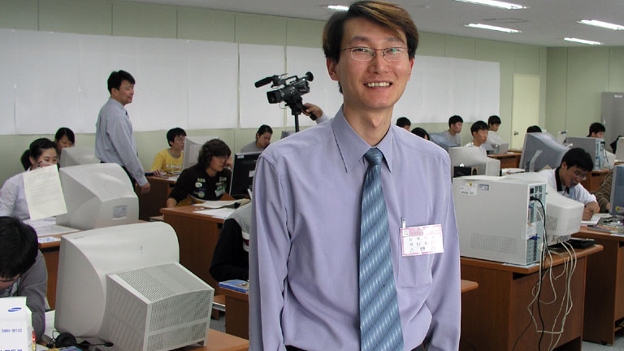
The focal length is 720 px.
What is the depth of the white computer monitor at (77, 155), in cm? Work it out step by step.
Endpoints: (59, 165), (99, 160)
Actual size ≈ 36.1 cm
Size in pixels = √((99 − 59)² + (165 − 160)²) = 40 px
Depth = focal length × actual size ÷ size in pixels = 720 × 36.1 ÷ 40 = 649.8 cm
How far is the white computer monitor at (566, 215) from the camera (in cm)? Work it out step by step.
Endpoints: (548, 185), (548, 245)
Actual size ≈ 32.6 cm
Size in pixels = 245 − 185 = 60 px
Depth = focal length × actual size ÷ size in pixels = 720 × 32.6 ÷ 60 = 391.2 cm
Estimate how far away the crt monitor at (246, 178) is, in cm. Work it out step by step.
Endpoints: (247, 152), (240, 199)
Actual size ≈ 35.0 cm
Size in pixels = √((247 − 240)² + (199 − 152)²) = 48 px
Depth = focal length × actual size ÷ size in pixels = 720 × 35.0 ÷ 48 = 525.0 cm
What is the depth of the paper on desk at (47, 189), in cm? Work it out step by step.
Endpoints: (38, 167), (49, 218)
Actual size ≈ 25.9 cm
Size in pixels = √((49 − 38)² + (218 − 167)²) = 52 px
Depth = focal length × actual size ÷ size in pixels = 720 × 25.9 ÷ 52 = 358.6 cm
